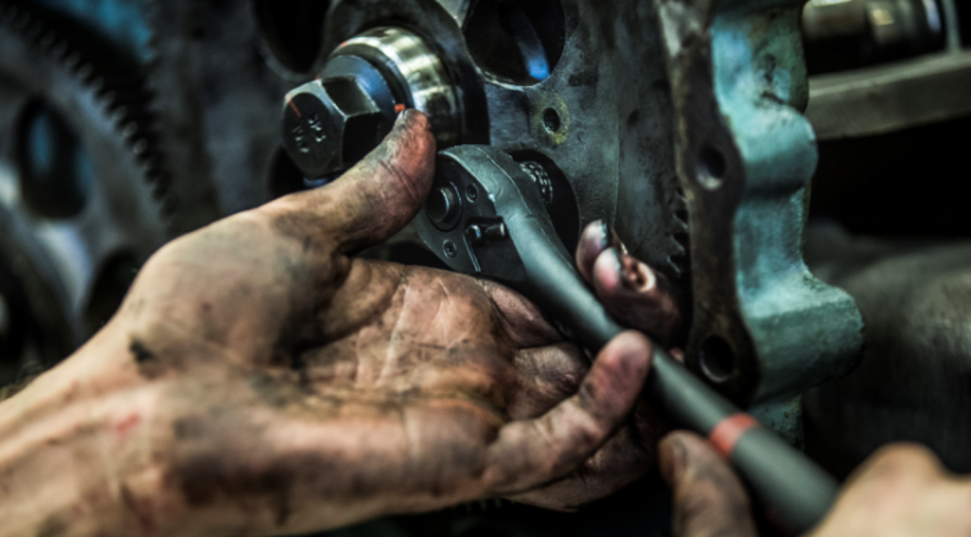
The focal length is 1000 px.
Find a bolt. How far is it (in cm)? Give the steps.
Location: (330, 125)
Edges: (285, 146), (376, 106)
Apparent span = √((376 - 285)² + (146 - 106)²) = 99 px
Physical span ≈ 3.9 cm
Distance = focal length × physical span / apparent span = 1000 × 3.9 / 99 = 39.4 cm
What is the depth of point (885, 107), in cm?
46.1
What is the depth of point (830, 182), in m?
0.543
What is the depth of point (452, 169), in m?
0.362
